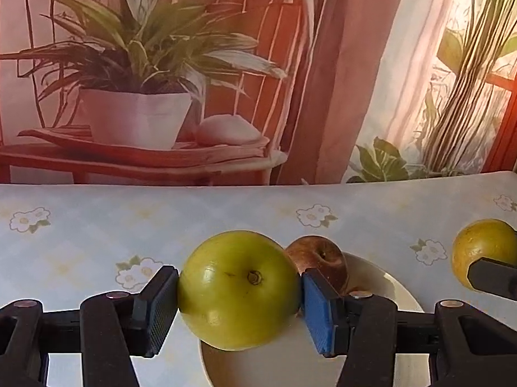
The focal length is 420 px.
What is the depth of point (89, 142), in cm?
53.6
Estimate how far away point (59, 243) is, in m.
0.378
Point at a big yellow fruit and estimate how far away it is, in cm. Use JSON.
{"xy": [240, 284], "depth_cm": 13.1}
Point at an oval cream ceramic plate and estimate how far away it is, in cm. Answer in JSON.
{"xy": [284, 365], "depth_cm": 30.4}
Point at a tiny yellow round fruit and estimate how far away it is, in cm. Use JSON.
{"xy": [484, 238], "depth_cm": 21.4}
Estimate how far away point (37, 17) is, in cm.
41.7
